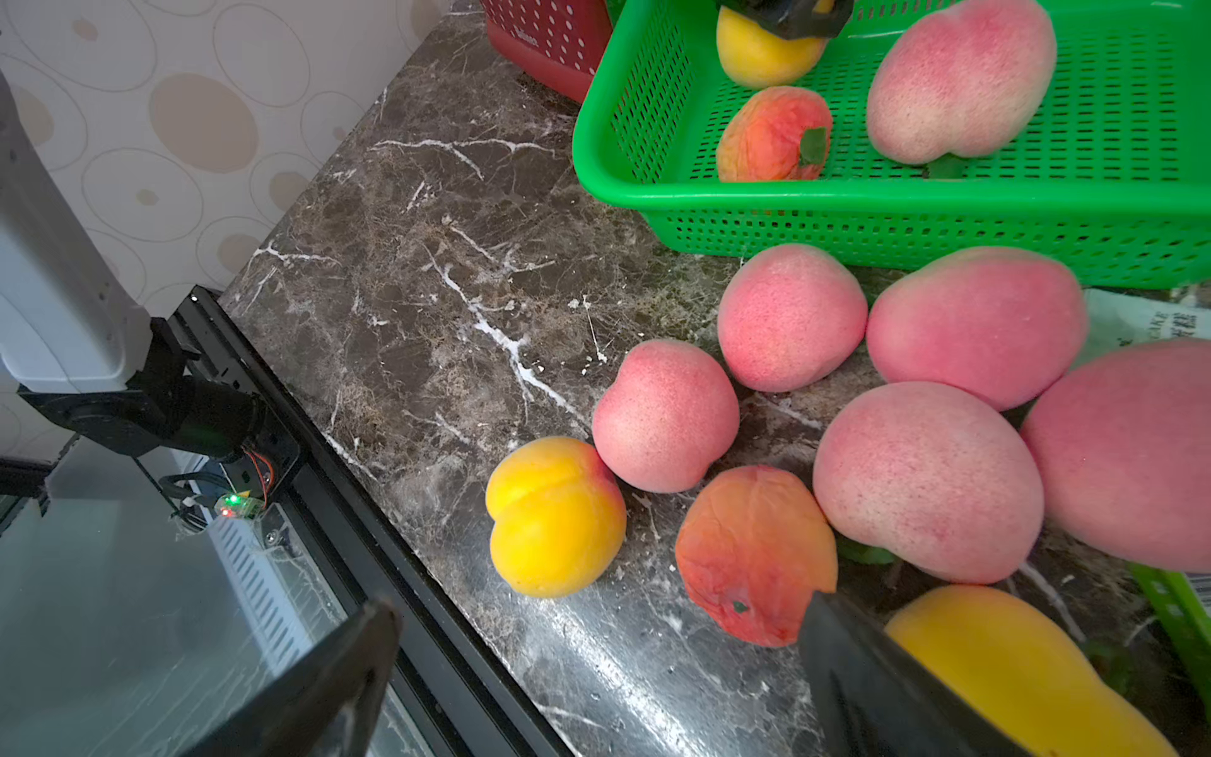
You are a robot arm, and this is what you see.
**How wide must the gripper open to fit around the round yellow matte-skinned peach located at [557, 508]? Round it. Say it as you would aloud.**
seven centimetres

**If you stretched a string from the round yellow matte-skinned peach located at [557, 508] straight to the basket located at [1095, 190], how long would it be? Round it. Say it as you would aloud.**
twenty-five centimetres

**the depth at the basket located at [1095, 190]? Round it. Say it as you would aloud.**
sixteen centimetres

